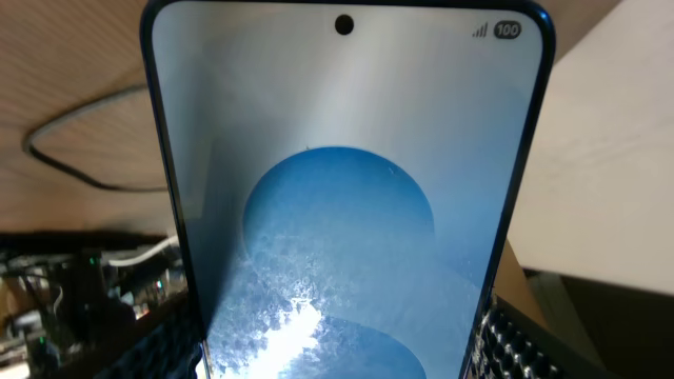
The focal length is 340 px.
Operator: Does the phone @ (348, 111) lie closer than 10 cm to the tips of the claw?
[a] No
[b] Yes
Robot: [b] Yes
